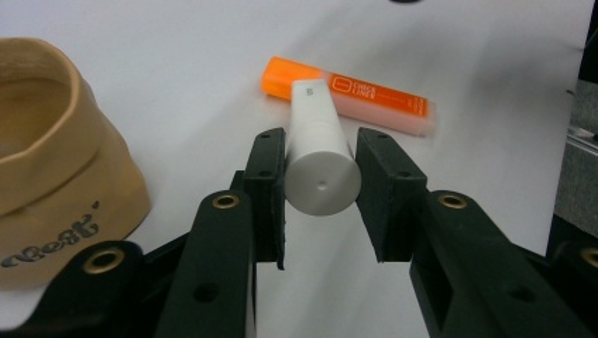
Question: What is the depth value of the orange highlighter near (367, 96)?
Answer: The camera is 197 millimetres from the orange highlighter near (367, 96).

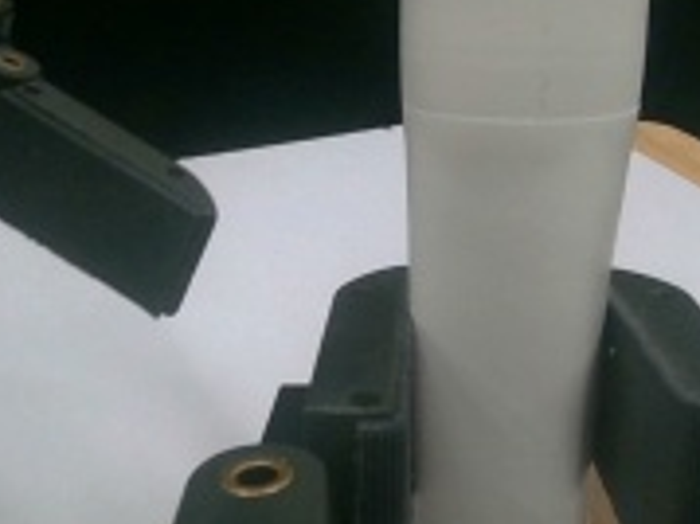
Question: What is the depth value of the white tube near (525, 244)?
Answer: The camera is 80 millimetres from the white tube near (525, 244).

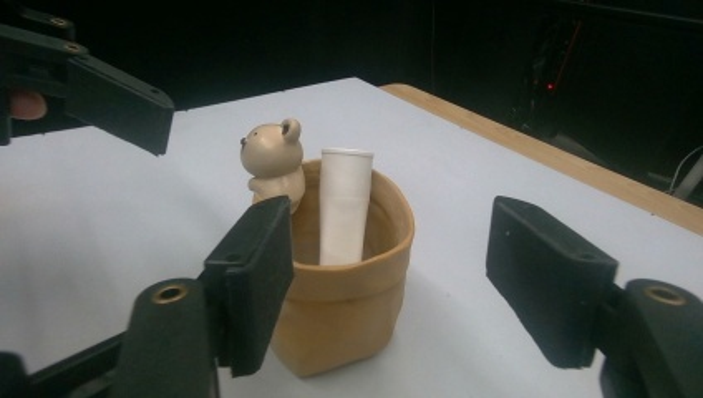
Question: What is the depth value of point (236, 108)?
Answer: The camera is 421 millimetres from point (236, 108).

